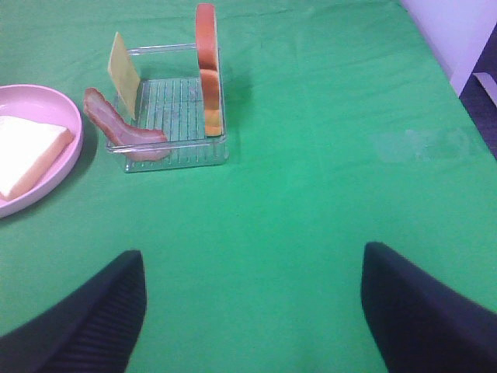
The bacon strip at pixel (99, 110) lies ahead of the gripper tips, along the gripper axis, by 315mm.
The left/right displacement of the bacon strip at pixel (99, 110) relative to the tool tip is 153mm left.
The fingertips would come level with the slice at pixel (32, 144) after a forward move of 334mm.
